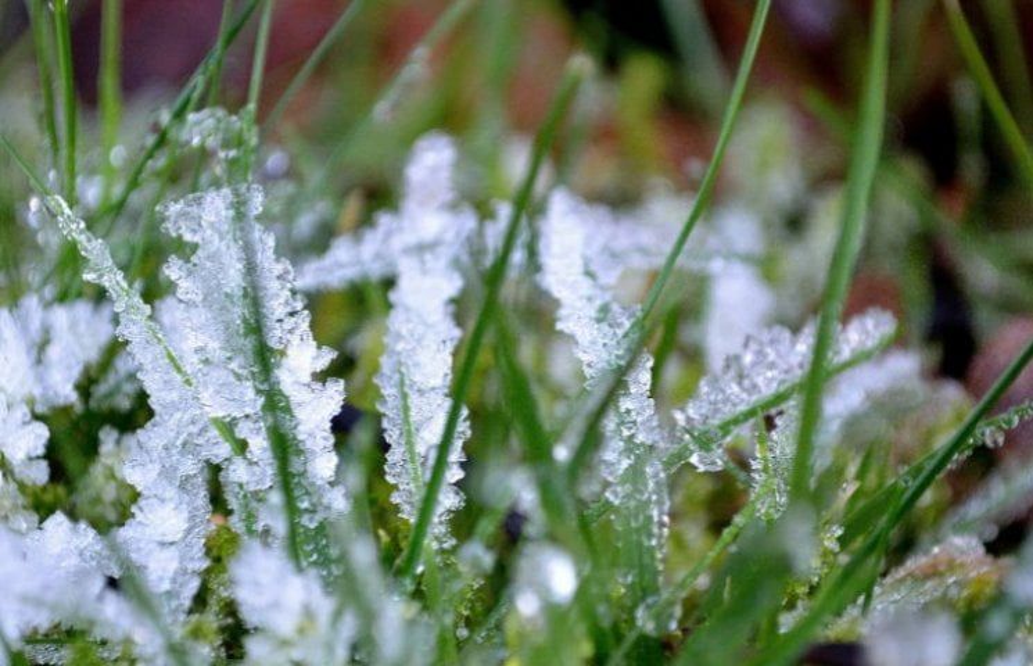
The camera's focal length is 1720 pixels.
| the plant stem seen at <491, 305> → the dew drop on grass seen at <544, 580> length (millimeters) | 20 |
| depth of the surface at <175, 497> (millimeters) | 125 |
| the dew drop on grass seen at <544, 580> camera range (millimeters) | 109 |
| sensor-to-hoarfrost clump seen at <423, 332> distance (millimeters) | 143 |
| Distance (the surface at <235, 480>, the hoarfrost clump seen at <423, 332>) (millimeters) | 25 |
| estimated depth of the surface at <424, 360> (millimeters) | 137 |
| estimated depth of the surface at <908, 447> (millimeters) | 165 |
